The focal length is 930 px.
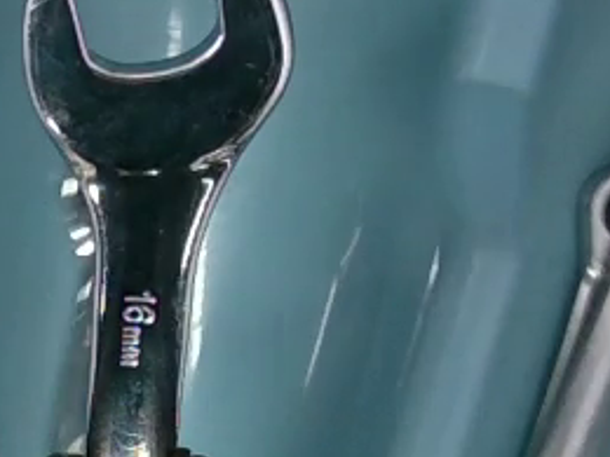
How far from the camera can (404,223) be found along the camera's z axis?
242mm

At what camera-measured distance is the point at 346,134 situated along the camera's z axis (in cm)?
23.7

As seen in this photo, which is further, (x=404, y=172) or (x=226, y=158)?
(x=404, y=172)

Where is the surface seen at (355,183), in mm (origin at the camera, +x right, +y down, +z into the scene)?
(12, -11, 239)

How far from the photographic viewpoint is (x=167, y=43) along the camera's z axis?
229 millimetres

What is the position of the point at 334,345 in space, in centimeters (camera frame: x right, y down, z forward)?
(0.7, 3.1, 24.6)

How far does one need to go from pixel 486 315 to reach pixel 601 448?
99 mm

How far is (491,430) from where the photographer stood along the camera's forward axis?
25.7cm

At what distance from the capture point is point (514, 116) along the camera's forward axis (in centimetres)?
19.7

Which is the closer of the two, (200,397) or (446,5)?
(446,5)

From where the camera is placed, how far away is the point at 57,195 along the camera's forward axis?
9.03 inches

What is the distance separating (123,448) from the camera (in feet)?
0.409

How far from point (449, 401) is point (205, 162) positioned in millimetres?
88

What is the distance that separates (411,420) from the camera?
7.48 inches

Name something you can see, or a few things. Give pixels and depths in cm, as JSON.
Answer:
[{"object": "silver open-end wrench", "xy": [139, 209], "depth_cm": 12.1}, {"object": "divider wall", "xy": [505, 92], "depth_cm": 19.9}]

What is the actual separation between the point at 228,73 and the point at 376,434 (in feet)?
0.502

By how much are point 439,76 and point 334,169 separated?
42 millimetres

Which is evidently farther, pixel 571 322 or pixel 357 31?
pixel 571 322
